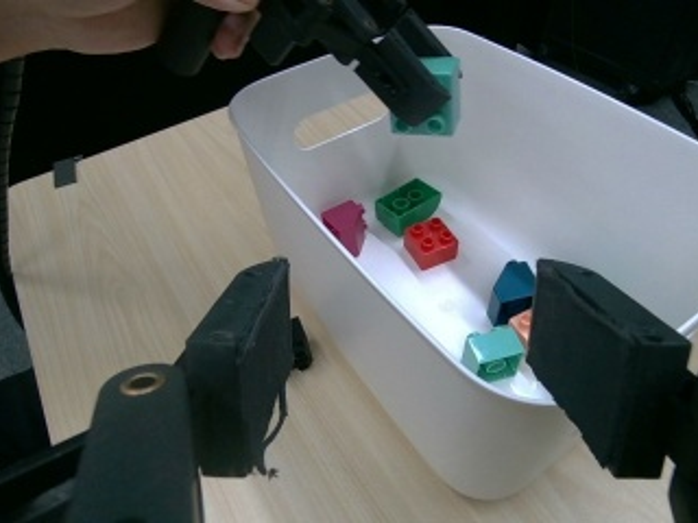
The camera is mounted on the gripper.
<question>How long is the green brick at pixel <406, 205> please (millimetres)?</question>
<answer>I'd put the green brick at pixel <406, 205> at 54 millimetres.</answer>
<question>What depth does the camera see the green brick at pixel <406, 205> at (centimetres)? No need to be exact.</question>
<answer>Looks like 39 centimetres.</answer>
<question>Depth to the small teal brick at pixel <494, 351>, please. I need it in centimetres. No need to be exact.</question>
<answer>It's about 29 centimetres away.</answer>
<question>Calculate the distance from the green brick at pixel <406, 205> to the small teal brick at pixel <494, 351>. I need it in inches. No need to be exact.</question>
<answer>They're about 6 inches apart.</answer>
